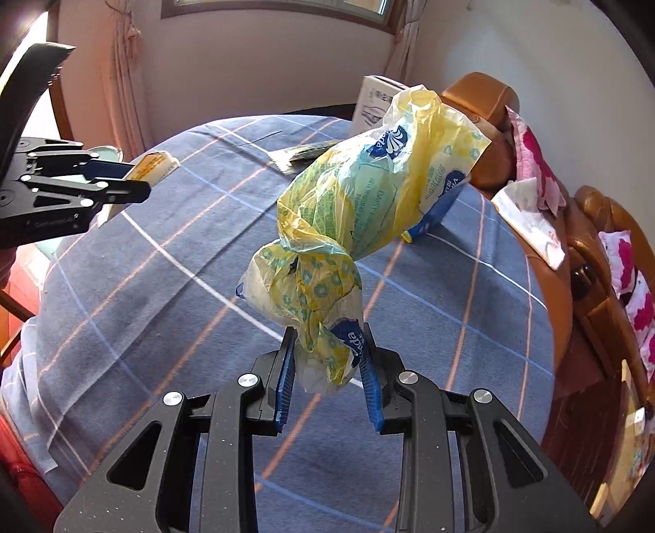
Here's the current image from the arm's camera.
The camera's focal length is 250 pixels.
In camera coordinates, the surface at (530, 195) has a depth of 82.2 centimeters.
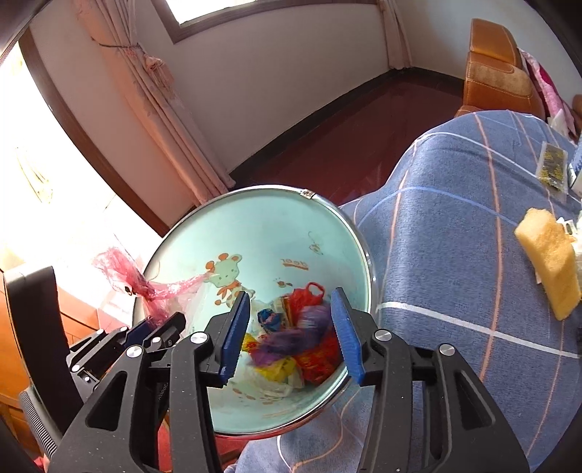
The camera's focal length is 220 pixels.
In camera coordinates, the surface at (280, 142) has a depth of 125.6 centimeters.
